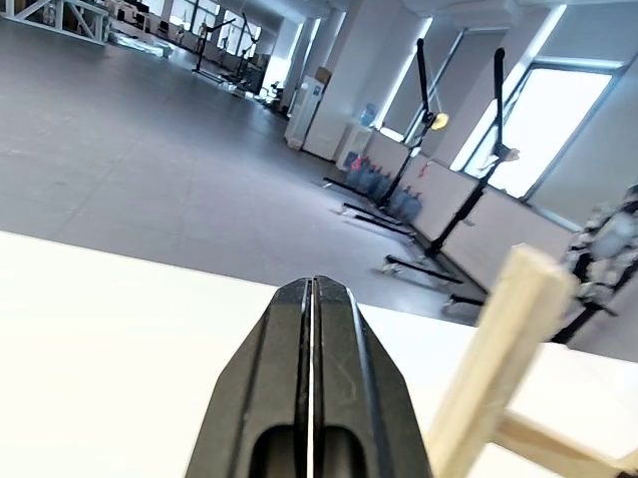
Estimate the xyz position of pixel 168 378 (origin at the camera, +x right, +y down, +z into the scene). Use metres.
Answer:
(-0.135, 0.124, 0.264)

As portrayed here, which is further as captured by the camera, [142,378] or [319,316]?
[142,378]

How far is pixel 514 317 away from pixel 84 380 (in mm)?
306

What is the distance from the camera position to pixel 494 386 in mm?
159

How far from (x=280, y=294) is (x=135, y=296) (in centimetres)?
31.3

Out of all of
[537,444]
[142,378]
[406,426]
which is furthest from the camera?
[142,378]

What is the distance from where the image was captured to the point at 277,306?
0.077 meters

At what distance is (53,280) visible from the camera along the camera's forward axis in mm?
304

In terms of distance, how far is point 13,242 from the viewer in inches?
12.65

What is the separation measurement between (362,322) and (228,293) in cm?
35.4

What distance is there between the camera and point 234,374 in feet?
0.197

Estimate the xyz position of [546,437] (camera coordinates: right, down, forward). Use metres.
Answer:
(0.139, 0.121, 0.178)

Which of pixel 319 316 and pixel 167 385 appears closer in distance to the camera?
pixel 319 316

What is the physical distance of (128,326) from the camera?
0.964ft

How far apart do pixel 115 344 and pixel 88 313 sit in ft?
0.150

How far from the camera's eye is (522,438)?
178 millimetres

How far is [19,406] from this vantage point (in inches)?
7.90

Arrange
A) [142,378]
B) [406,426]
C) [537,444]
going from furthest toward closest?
[142,378] > [537,444] > [406,426]

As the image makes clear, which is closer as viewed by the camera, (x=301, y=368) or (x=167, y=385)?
(x=301, y=368)

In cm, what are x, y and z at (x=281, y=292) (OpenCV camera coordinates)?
(-1.1, 1.5, 8.4)

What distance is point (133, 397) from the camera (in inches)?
9.42

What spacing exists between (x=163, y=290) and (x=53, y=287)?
0.097 m

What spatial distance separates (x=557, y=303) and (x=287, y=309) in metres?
0.147
